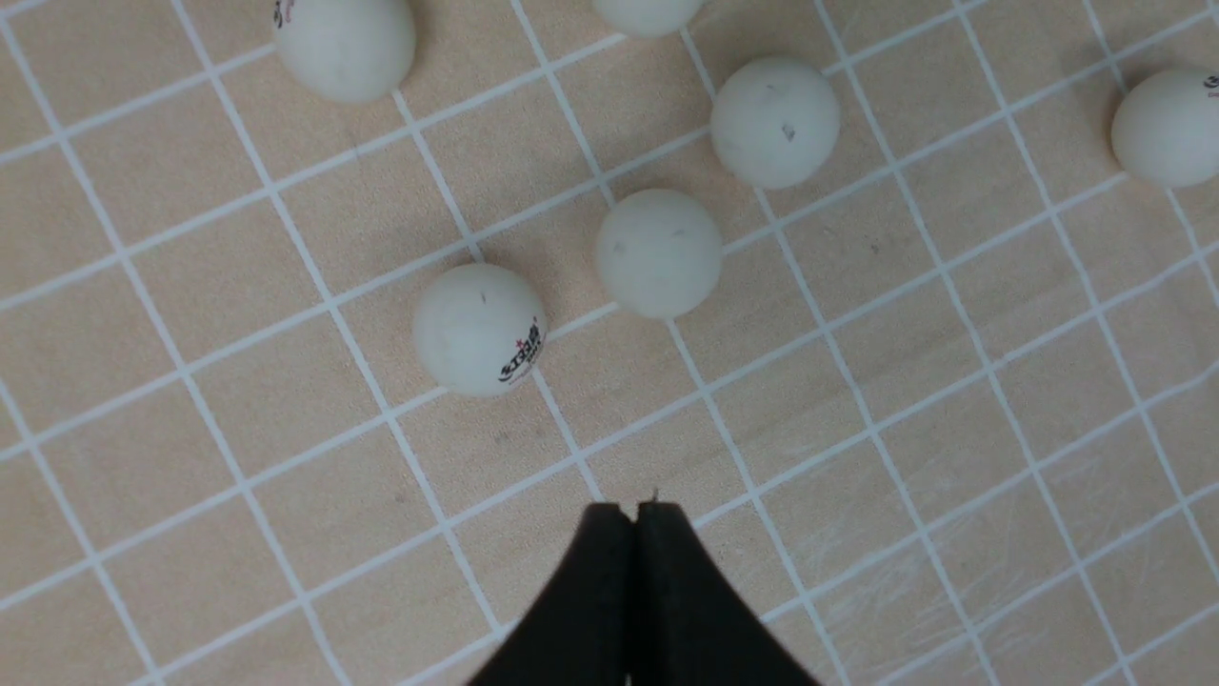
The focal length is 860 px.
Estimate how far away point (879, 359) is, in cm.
29.9
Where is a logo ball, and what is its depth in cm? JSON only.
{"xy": [478, 328], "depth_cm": 24.0}
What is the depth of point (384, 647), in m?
0.271
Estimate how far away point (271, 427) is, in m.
0.268
